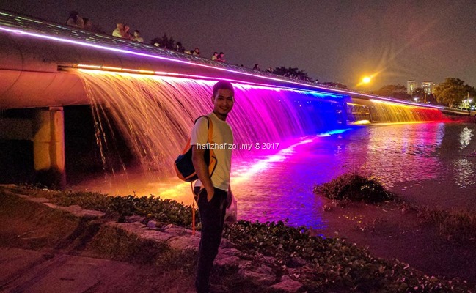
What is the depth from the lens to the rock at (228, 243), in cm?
449.6
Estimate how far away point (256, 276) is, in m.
3.695
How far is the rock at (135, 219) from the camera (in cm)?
532.8
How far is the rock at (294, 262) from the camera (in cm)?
430.9
